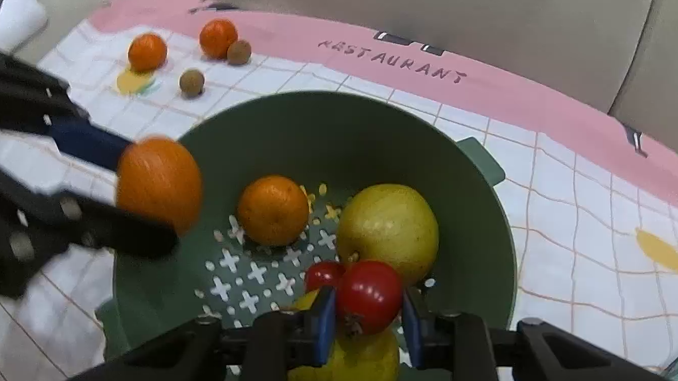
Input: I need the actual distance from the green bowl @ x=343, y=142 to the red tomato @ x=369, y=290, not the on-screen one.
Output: 12.8 cm.
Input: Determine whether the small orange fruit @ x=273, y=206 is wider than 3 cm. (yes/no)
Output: Yes.
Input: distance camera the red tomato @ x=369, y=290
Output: 13.7 cm.
